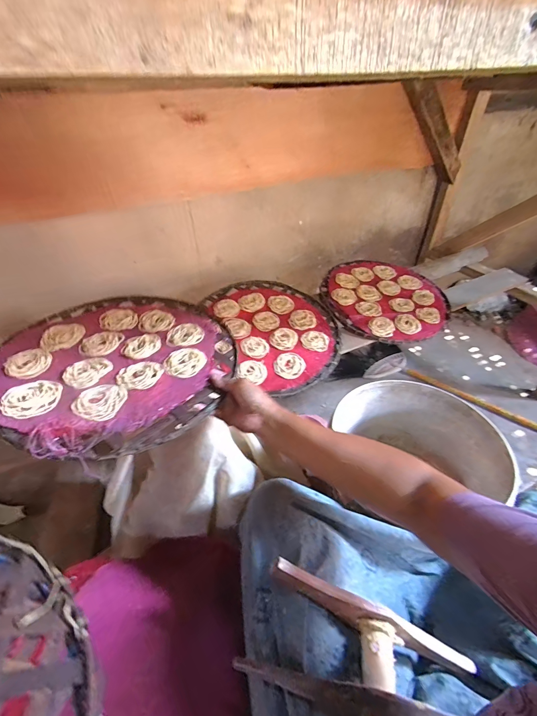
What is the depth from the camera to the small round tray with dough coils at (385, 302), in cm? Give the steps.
Opposite edges: (319, 287), (449, 317)
Physical size parallel to the image plane ≈ 41.5 cm
Size in the image = √((449 - 319)² + (317 - 287)²) = 133 px
Focal length ≈ 310 px
Distance = focal length × physical size / size in the image = 310 × 41.5 / 133 = 96.7 cm
